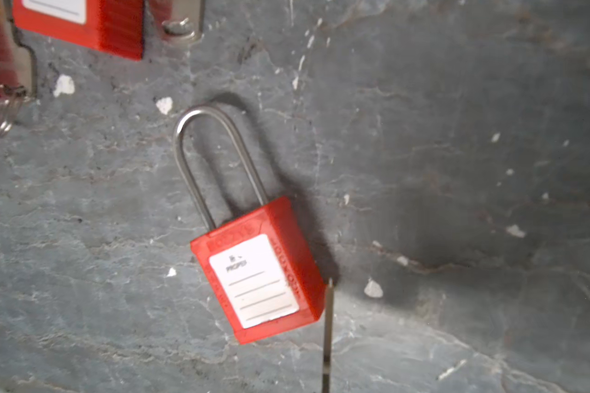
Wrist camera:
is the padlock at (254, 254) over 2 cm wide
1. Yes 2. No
1.
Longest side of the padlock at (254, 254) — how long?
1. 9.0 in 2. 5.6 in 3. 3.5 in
3.
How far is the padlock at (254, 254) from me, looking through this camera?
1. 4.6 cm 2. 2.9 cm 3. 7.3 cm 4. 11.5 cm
4.
